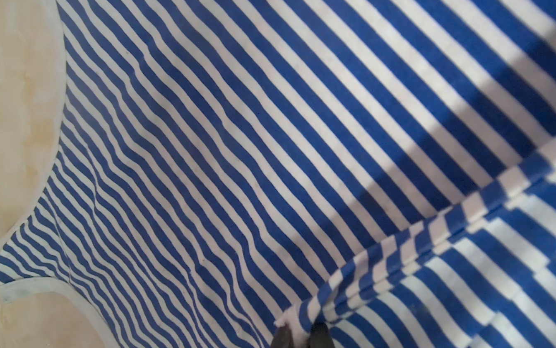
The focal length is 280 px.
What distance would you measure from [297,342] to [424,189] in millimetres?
64

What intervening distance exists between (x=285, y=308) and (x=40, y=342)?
0.778 ft

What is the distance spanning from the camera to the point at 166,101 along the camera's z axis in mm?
142

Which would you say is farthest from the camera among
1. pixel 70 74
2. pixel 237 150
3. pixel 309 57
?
pixel 70 74

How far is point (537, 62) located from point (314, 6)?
2.81 inches

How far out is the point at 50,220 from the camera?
0.668 feet

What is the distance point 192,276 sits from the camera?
0.491 feet

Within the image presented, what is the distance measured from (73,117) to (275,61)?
13.9 cm

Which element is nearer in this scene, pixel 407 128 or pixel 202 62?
pixel 407 128

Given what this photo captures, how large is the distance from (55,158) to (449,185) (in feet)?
0.745

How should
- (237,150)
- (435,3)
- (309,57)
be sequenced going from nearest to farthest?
(435,3) → (309,57) → (237,150)

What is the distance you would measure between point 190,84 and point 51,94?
0.112 m

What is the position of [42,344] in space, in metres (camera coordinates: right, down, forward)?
(-0.189, 0.129, 0.235)

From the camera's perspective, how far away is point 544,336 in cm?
8.0

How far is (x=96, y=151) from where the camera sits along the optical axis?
0.171 m

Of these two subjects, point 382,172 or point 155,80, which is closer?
point 382,172

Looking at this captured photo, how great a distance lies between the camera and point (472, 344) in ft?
0.294

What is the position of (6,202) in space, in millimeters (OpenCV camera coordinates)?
(-207, 21, 229)

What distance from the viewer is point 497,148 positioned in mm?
80

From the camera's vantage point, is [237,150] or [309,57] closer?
[309,57]

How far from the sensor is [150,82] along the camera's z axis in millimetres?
145

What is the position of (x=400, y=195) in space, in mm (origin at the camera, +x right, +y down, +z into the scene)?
(44, 7, 96)

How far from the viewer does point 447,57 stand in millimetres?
83
